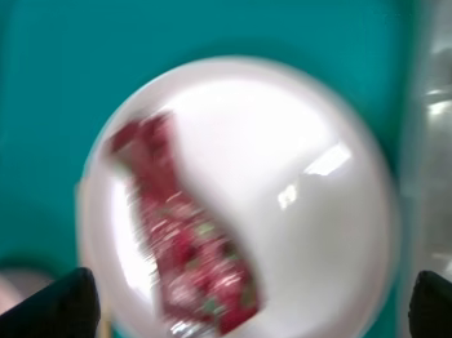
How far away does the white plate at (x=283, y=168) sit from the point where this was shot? 24.4 cm.
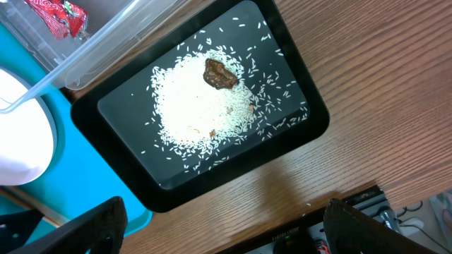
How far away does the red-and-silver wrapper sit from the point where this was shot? 22.8 cm.
